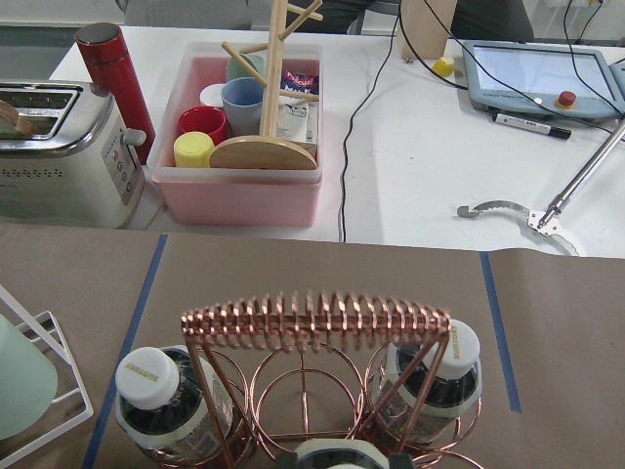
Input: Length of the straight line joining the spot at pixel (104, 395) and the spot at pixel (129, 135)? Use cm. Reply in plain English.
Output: Straight line: 36 centimeters.
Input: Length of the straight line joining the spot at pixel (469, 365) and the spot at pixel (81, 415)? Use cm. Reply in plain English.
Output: Straight line: 36 centimeters.
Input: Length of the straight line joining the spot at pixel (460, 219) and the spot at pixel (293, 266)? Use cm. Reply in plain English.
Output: Straight line: 32 centimeters.
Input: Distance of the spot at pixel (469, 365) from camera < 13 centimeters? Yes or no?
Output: No.
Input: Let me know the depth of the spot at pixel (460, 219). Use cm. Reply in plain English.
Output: Around 73 centimeters.
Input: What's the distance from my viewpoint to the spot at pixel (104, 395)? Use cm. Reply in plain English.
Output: Looks like 45 centimeters.
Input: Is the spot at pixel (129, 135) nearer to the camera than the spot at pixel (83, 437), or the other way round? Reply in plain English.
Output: I'd say the spot at pixel (83, 437).
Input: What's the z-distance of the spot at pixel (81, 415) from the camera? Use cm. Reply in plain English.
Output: 42 centimeters.
